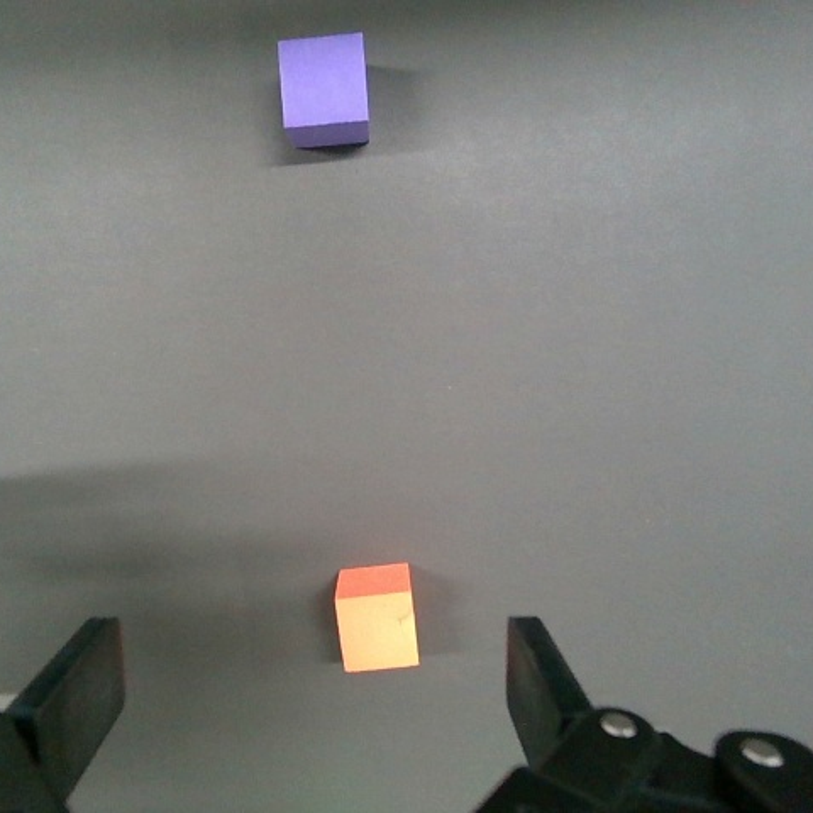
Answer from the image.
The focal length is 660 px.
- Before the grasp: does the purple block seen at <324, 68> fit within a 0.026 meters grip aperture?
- No
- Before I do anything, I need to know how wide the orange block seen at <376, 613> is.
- Approx. 0.062 meters
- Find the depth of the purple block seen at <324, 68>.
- Approx. 0.463 meters
